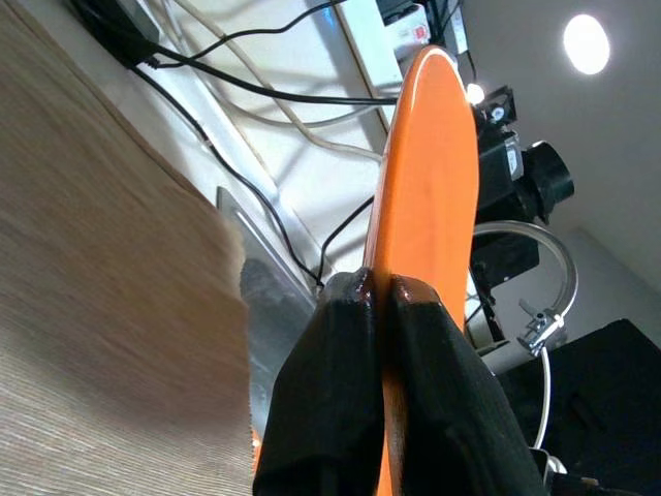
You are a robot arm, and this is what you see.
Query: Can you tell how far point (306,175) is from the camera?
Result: 57.3 centimeters
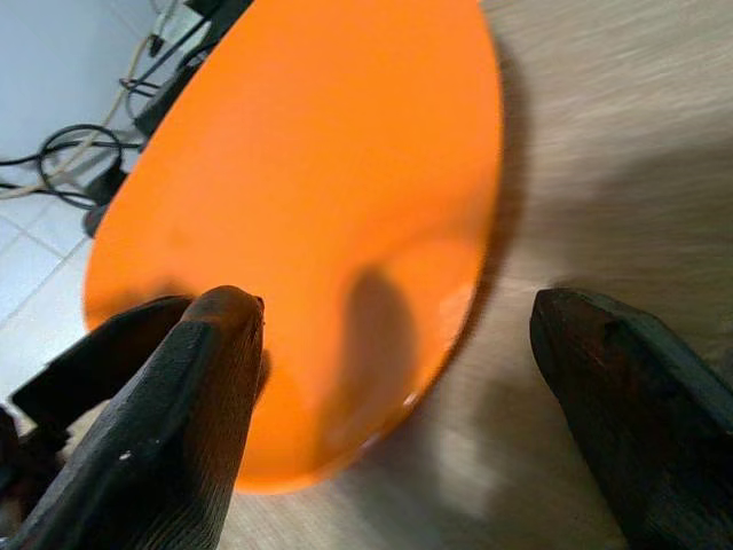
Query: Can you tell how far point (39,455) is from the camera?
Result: 15.2 centimeters
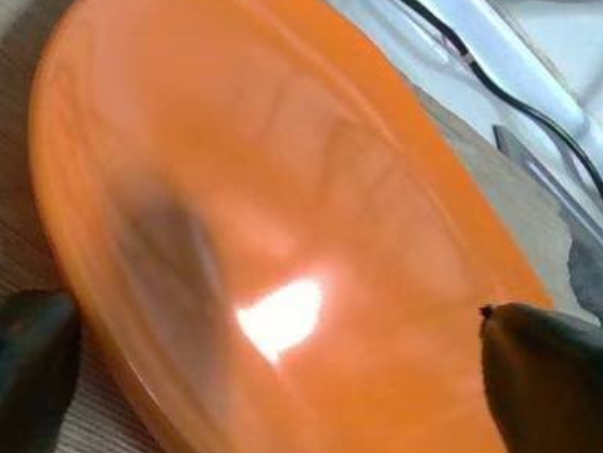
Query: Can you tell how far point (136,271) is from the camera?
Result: 13.1 centimeters
